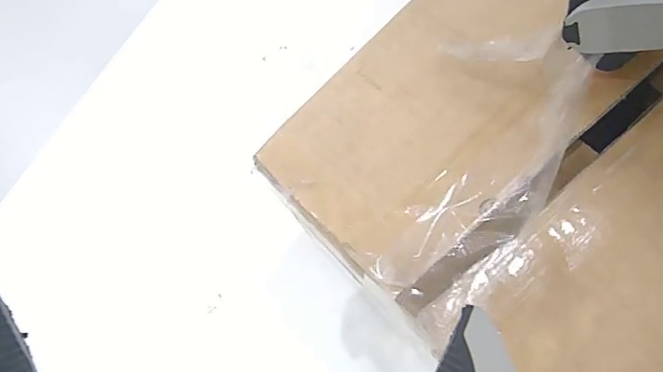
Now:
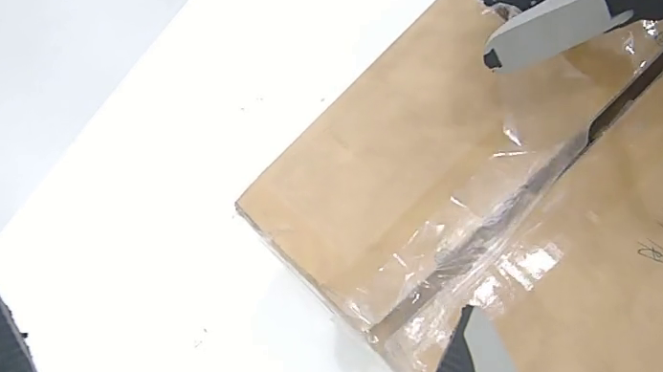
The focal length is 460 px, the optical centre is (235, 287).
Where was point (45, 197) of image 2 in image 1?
[55, 152]
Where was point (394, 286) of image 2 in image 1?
[427, 246]
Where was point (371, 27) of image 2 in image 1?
out of view
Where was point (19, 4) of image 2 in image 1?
out of view
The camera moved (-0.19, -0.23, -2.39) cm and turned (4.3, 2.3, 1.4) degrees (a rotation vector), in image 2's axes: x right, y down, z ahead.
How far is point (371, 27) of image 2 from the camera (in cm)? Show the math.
Same point in image 1: out of view, so can't triangulate
Estimated depth: about 46.3 cm
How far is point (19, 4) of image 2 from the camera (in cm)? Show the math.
Same point in image 1: out of view, so can't triangulate
Estimated depth: about 147.2 cm
